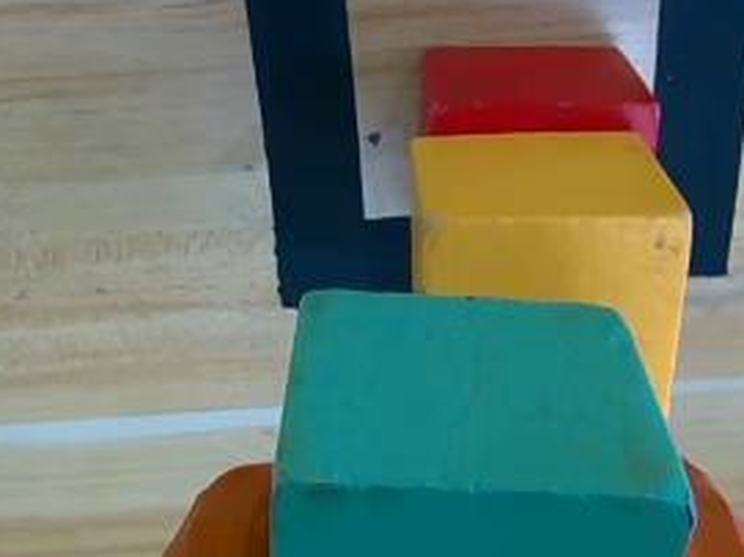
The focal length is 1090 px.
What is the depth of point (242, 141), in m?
0.227
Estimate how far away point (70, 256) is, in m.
0.242
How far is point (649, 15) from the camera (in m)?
0.214
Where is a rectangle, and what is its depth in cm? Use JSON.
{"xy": [303, 100], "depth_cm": 22.3}
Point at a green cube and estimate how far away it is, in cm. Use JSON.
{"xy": [457, 525], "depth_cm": 10.6}
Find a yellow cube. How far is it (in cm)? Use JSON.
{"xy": [553, 251], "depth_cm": 15.6}
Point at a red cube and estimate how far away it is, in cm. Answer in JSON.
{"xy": [539, 91], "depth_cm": 19.0}
